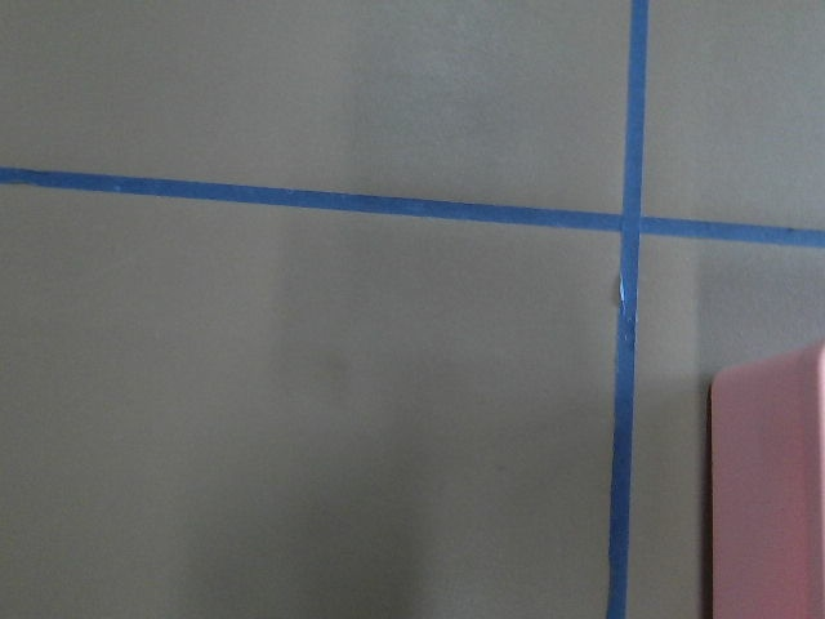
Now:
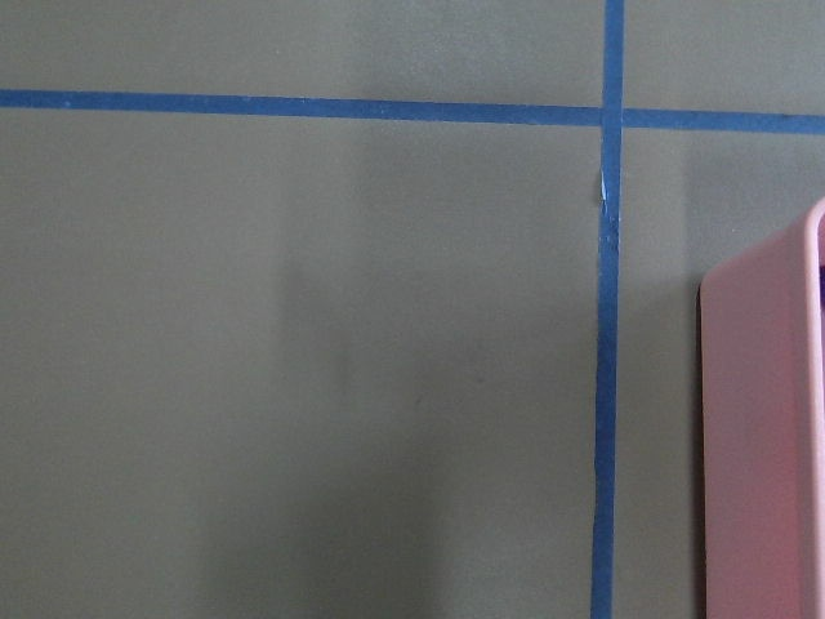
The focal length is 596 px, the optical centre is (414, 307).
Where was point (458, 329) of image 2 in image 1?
[483, 417]
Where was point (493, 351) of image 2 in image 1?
[515, 439]
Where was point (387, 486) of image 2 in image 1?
[411, 566]
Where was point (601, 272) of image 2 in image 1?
[618, 368]
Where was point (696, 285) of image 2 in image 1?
[707, 385]
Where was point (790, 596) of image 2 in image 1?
out of view
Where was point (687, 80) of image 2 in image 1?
[701, 192]
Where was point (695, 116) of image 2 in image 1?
[707, 226]
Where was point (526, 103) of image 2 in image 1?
[552, 207]
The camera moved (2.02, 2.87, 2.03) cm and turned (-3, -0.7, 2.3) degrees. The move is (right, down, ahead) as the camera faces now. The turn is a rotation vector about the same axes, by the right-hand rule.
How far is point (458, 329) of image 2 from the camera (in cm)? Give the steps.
Match in image 1: (483, 417)
Lens distortion: small
With the camera's turn undone = (483, 417) rotated by (3, 0.7, -2.3) degrees = (494, 382)
Shift in y = 382 - 329 = 53 px
Pixels from centre = 382 - 307 = 75 px
Depth = (focal length * move down - pixels from centre * move ahead) / shift = (596 * 2.87 - 75 * 2.03) / 53 = (1710.52 - 152.25) / 53 = 1558.27 / 53 = 29.4 cm
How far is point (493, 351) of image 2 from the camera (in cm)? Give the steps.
Match in image 1: (515, 439)
Lens distortion: small
With the camera's turn undone = (515, 439) rotated by (3, 0.7, -2.3) degrees = (526, 403)
Shift in y = 403 - 351 = 52 px
Pixels from centre = 403 - 307 = 96 px
Depth = (focal length * move down - pixels from centre * move ahead) / shift = (596 * 2.87 - 96 * 2.03) / 52 = (1710.52 - 194.88) / 52 = 1515.64 / 52 = 29.1 cm
